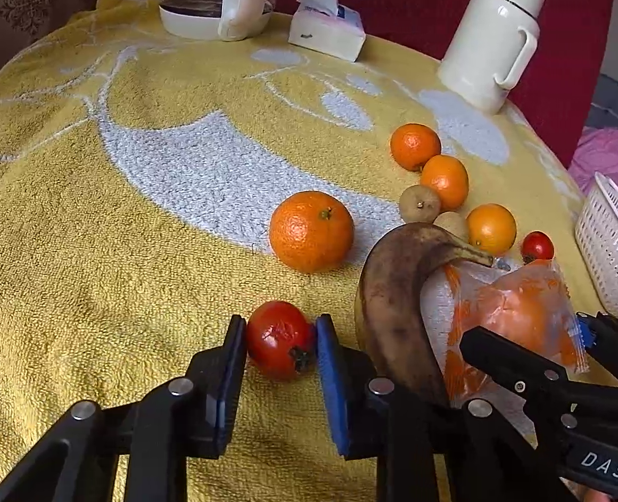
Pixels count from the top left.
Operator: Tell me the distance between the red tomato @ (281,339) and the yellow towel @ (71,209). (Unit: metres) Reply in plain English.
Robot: Measured in 3D, the distance from the red tomato @ (281,339) to the yellow towel @ (71,209) is 0.133 m.
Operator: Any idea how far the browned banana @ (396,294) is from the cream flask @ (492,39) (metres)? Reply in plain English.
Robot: The Euclidean distance from the browned banana @ (396,294) to the cream flask @ (492,39) measures 0.445 m.
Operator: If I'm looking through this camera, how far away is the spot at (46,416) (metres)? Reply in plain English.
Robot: The depth of the spot at (46,416) is 0.081 m.
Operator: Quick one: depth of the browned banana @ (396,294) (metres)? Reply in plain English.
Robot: Seen from the camera, the browned banana @ (396,294) lies at a depth of 0.137 m.
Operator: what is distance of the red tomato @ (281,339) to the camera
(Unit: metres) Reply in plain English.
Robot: The range from the camera to the red tomato @ (281,339) is 0.109 m.
